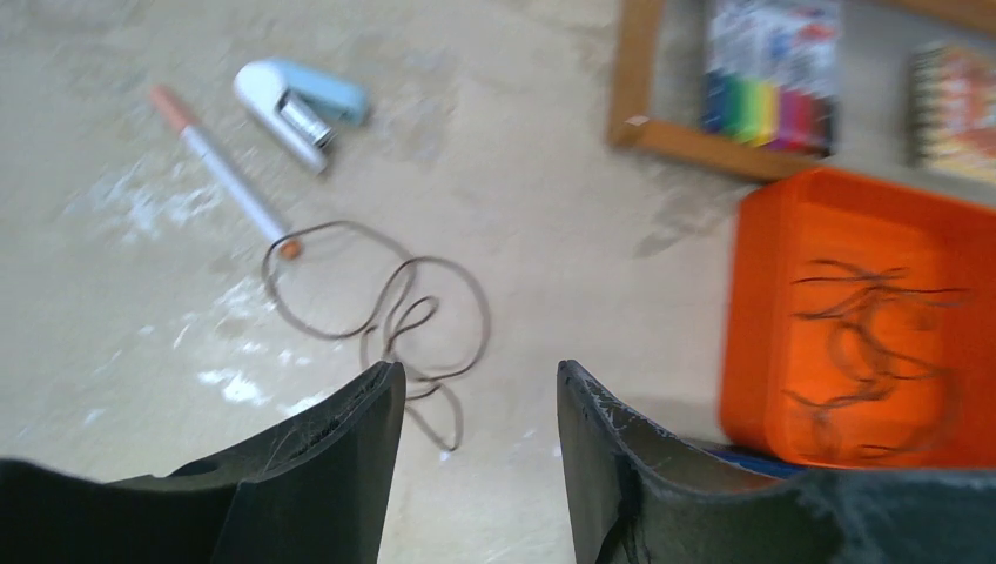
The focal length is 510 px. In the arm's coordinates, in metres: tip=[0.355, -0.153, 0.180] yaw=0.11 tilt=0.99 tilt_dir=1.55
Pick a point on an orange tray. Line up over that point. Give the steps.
Orange tray: pixel (859, 384)
Going straight down, the gripper lands at: (436, 365)
Offset right in the image ≈ 0.309 m
Offset up in the image ≈ -0.013 m
Image right, in the arm's axes = (cos(yaw), sin(yaw)) = (cos(0.11), sin(0.11)) = (0.994, 0.110)
Image up, in the arm's axes = (-sin(yaw), cos(yaw)) = (-0.110, 0.994)
Move = offset right * image right + offset up * image up = 0.309 * (0.994, 0.110) + (-0.013) * (-0.110, 0.994) = (0.309, 0.021) m
Target = tip + move = (0.355, -0.153) + (0.309, 0.021) = (0.664, -0.132) m
Length of the move = sqrt(0.309^2 + 0.021^2) = 0.310 m
Lined up before the move (within 0.02 m)? 0.310 >= 0.02, so no
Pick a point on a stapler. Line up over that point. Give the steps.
Stapler: pixel (295, 96)
Going straight down, the gripper lands at: (436, 365)
Offset right in the image ≈ -0.088 m
Offset up in the image ≈ 0.153 m
Image right, in the arm's axes = (cos(yaw), sin(yaw)) = (cos(0.11), sin(0.11)) = (0.994, 0.110)
Image up, in the arm's axes = (-sin(yaw), cos(yaw)) = (-0.110, 0.994)
Move = offset right * image right + offset up * image up = -0.088 * (0.994, 0.110) + 0.153 * (-0.110, 0.994) = (-0.104, 0.142) m
Target = tip + move = (0.355, -0.153) + (-0.104, 0.142) = (0.251, -0.011) m
Length of the move = sqrt((-0.104)^2 + 0.142^2) = 0.176 m
Lined up before the move (within 0.02 m)? 0.176 >= 0.02, so no
